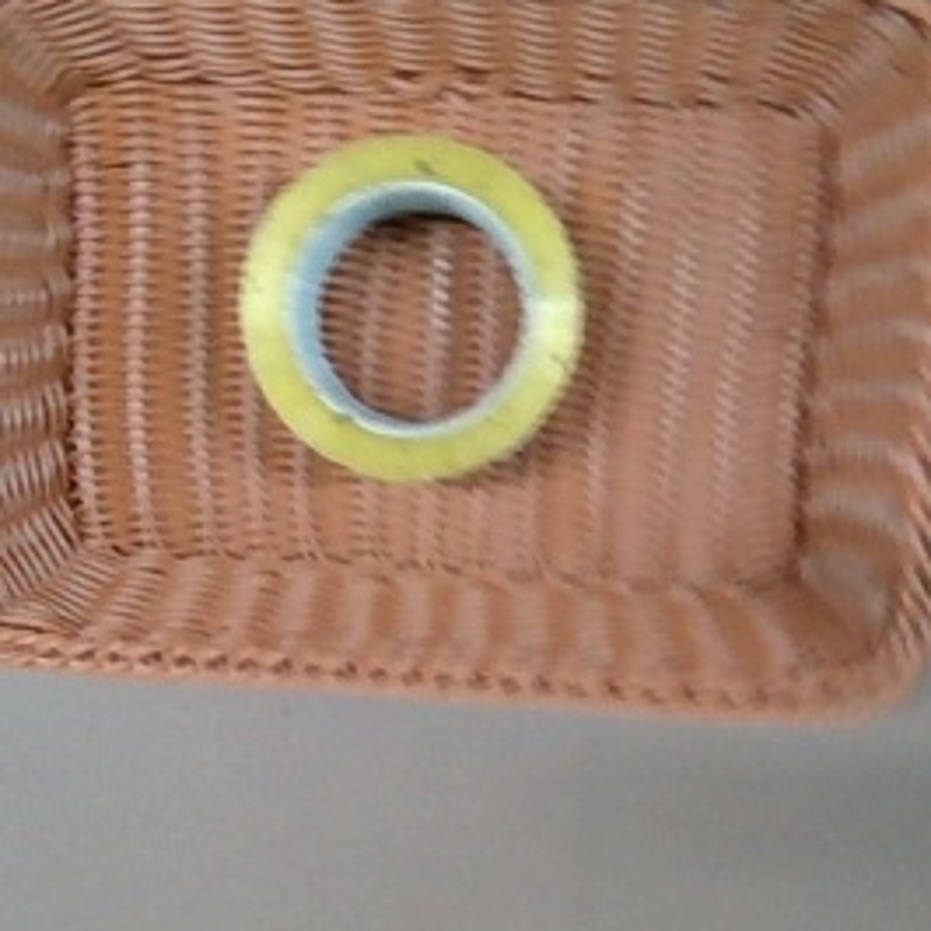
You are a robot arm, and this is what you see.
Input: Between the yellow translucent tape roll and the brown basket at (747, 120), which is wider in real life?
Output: The brown basket
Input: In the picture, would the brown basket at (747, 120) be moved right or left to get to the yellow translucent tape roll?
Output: Left
